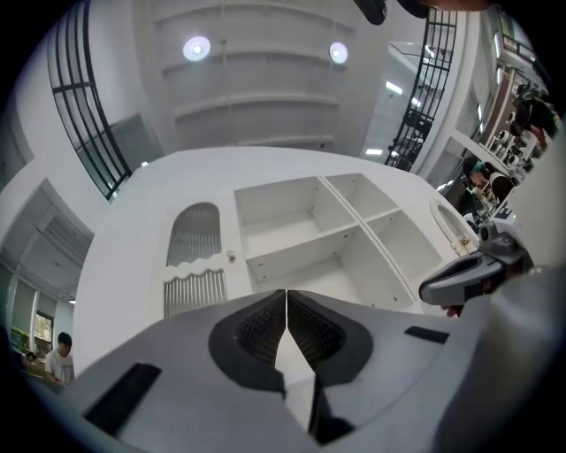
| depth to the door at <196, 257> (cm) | 33.3 |
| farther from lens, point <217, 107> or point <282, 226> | point <217, 107> |
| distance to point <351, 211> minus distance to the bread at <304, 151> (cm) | Not in this picture. |
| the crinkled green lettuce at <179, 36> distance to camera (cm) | Not in the image. |
